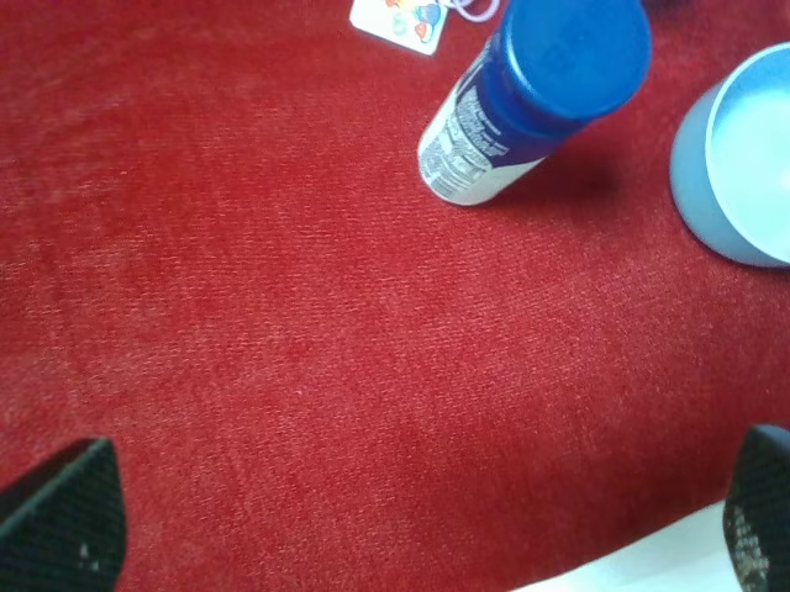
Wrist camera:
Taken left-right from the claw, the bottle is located 4.8cm right.
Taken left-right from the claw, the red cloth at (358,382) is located 2.5cm left.
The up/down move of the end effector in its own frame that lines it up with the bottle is 5.2cm up.
